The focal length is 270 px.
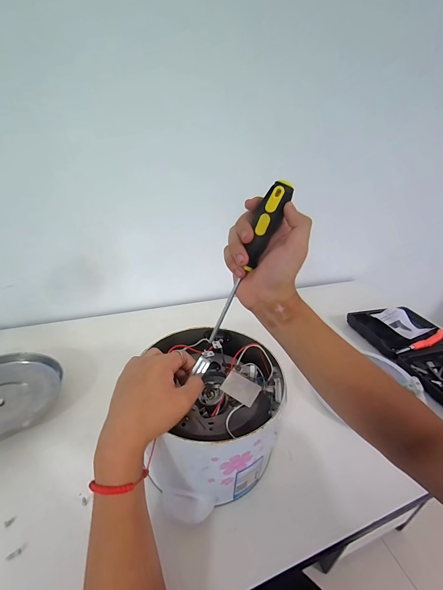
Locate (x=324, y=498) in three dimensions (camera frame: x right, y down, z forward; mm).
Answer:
(147, 290, 389)

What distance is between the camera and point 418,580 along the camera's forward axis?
2.714ft

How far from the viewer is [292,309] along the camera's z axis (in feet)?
1.022

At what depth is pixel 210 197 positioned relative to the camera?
1146mm

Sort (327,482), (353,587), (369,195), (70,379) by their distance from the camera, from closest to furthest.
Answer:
(327,482) → (70,379) → (353,587) → (369,195)

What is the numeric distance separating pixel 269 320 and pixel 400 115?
1.460 meters

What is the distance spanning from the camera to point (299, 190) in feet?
5.376

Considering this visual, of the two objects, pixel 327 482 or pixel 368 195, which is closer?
pixel 327 482

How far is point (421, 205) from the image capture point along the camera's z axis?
1.272m

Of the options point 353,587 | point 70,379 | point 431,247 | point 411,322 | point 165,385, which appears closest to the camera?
point 165,385

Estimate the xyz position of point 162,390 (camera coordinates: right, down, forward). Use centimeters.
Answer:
(-6.6, 10.6, 30.1)

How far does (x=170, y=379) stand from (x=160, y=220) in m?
0.940

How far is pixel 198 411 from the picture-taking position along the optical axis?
0.365 m

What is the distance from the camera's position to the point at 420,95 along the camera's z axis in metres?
1.106

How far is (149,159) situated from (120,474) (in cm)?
104.5

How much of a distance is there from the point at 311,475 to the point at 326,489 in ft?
0.079

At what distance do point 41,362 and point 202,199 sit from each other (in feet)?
2.849

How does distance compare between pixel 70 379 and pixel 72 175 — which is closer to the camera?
pixel 70 379

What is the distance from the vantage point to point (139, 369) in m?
0.320

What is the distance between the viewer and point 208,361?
370 millimetres

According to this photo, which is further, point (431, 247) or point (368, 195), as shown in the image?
point (368, 195)

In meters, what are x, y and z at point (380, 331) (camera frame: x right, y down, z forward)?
(0.431, 0.100, 0.741)

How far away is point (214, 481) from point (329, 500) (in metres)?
0.183
